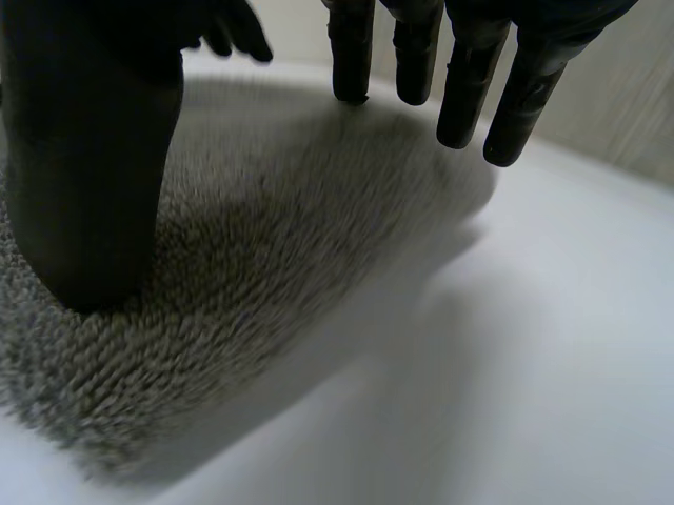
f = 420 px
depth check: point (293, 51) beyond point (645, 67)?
Yes.
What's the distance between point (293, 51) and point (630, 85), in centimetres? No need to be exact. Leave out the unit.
55
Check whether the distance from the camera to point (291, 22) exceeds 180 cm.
No.
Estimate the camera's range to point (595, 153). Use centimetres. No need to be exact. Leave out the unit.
57
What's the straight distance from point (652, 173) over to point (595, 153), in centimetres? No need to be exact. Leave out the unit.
7
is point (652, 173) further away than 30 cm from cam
Yes.
